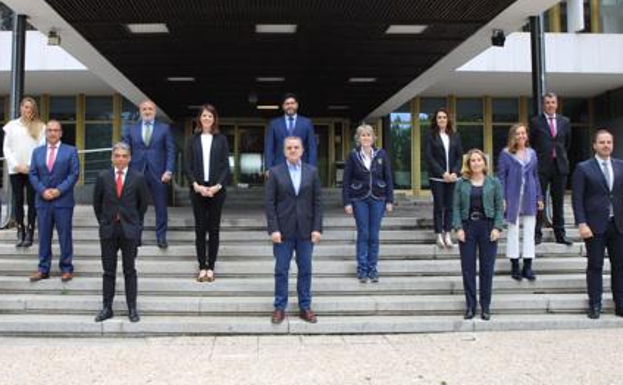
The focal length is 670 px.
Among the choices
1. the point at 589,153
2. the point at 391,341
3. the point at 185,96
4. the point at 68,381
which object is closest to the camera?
the point at 68,381

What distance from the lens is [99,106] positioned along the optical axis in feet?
73.9

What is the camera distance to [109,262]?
20.8 feet

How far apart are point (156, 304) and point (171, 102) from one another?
10.9 metres

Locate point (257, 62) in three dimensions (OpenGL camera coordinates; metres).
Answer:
(-1.00, 2.43, -12.33)

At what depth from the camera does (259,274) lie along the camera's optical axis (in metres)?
7.74

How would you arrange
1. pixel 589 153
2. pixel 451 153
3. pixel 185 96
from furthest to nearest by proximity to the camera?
pixel 589 153
pixel 185 96
pixel 451 153

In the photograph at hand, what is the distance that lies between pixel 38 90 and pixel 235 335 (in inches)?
723

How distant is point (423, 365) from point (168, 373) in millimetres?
2003

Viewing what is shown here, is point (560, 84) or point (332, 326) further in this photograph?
point (560, 84)

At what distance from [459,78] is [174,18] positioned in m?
13.4

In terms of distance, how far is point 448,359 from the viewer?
5604 mm

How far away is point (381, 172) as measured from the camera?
7452mm

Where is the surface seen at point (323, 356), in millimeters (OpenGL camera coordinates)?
(98, -1364, -5653)

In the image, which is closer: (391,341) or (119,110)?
(391,341)

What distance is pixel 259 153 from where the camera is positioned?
75.5 feet

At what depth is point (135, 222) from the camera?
20.9 ft

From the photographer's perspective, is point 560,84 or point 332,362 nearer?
point 332,362

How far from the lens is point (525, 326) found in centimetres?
677

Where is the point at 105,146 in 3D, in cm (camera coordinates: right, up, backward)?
(-710, 159, -2240)

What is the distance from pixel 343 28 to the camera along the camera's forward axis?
9.86 m

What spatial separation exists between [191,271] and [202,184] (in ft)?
3.60

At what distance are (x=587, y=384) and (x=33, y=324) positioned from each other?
4839 mm
